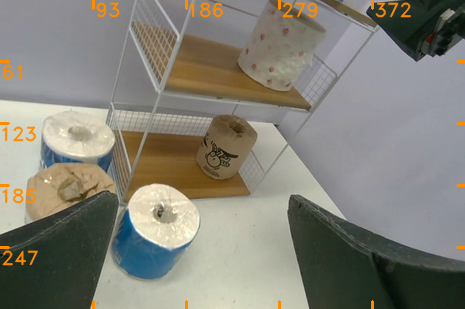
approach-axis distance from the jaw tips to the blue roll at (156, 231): 100 millimeters.
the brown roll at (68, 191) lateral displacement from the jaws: Left by 181 millimeters.
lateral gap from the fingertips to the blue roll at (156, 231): Left by 69 millimeters.
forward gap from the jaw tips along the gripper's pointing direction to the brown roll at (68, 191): 131 millimeters.
